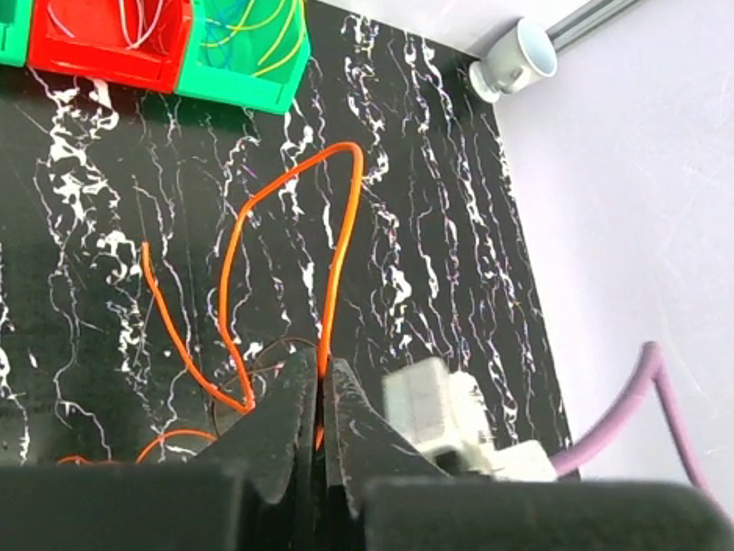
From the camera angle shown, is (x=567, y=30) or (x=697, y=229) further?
(x=567, y=30)

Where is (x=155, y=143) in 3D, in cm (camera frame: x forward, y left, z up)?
(54.0, 19.0, 11.9)

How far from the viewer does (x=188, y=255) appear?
1.735 feet

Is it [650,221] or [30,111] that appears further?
[650,221]

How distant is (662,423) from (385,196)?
45.1cm

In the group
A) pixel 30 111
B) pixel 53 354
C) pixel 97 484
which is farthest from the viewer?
pixel 30 111

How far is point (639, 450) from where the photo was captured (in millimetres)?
797

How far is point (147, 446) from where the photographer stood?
0.46m

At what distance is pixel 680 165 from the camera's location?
30.39 inches

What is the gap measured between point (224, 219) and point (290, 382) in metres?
0.46

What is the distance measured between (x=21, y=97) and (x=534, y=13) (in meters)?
0.67

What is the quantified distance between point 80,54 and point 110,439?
301mm

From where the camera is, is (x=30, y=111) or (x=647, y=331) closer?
(x=30, y=111)

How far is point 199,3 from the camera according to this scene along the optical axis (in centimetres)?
51.5

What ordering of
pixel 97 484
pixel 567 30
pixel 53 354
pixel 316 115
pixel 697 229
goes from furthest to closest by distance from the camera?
pixel 567 30, pixel 697 229, pixel 316 115, pixel 53 354, pixel 97 484

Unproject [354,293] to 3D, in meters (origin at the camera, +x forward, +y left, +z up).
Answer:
(0.642, 0.014, -0.019)

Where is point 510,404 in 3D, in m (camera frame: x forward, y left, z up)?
(0.754, -0.175, -0.159)

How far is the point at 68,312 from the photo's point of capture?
45.0cm

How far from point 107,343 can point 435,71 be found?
0.59m

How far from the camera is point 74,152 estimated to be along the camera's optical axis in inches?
19.25

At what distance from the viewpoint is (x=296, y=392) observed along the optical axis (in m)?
0.11

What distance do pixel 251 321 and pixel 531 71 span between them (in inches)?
20.81

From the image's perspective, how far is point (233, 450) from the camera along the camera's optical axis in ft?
0.28
